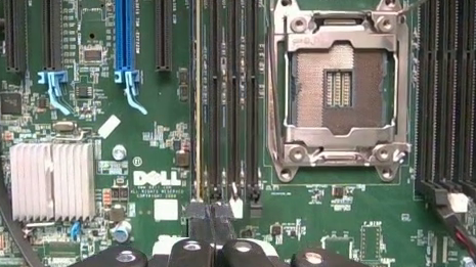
how wide the finned silver heatsink at (52, 183) is? No need to be exact. Reply in plain English.
A grasp on the finned silver heatsink at (52, 183) requires a jaw opening of about 0.04 m.
Tell me the distance from the camera to the motherboard. No need to be exact. Reply in plain English.
The distance from the camera to the motherboard is 0.22 m.
